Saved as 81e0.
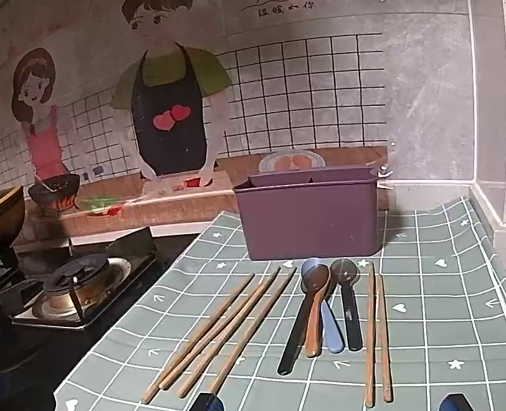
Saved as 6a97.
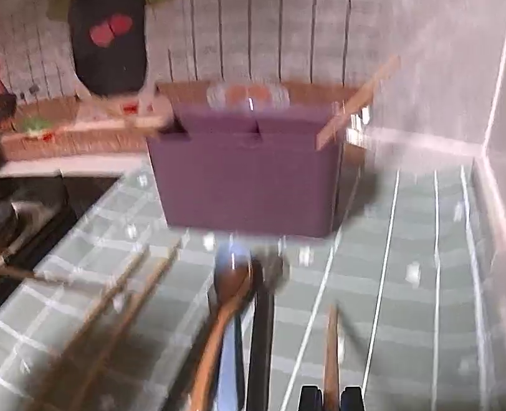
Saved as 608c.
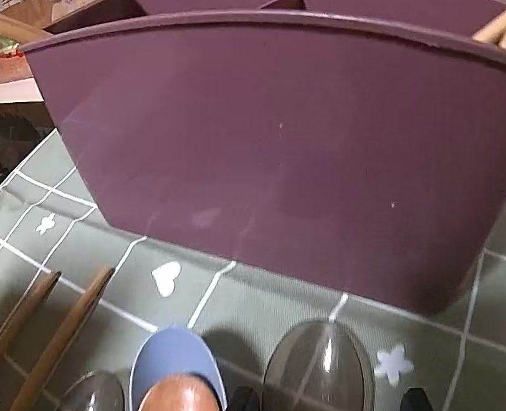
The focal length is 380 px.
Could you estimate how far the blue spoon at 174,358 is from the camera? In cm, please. 11.7 cm.
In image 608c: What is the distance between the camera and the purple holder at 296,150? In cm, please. 10.6 cm.
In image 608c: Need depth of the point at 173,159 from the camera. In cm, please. 13.3 cm.
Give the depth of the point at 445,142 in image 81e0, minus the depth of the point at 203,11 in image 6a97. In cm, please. 10.0 cm.
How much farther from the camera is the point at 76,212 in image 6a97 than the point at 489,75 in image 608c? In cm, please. 40.9 cm.
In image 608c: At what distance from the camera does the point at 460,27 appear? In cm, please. 12.1 cm.
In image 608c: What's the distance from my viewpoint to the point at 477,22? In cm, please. 11.6 cm.
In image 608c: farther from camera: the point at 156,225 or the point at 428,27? The point at 156,225.
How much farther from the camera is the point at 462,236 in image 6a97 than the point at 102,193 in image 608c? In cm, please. 15.8 cm.
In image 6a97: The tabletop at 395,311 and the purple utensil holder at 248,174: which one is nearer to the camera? The tabletop.
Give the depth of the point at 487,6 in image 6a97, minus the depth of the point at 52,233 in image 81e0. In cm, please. -59.8 cm.
